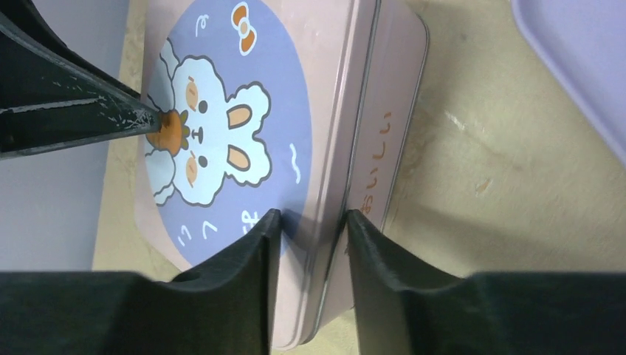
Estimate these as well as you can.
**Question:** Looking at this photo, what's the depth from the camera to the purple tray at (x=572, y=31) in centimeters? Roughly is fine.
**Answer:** The depth is 13 centimeters.

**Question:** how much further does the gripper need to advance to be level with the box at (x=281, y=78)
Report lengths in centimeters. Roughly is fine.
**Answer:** 4 centimeters ahead.

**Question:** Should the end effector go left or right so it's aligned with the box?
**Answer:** Easy: left.

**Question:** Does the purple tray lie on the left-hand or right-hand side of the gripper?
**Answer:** My answer: right.

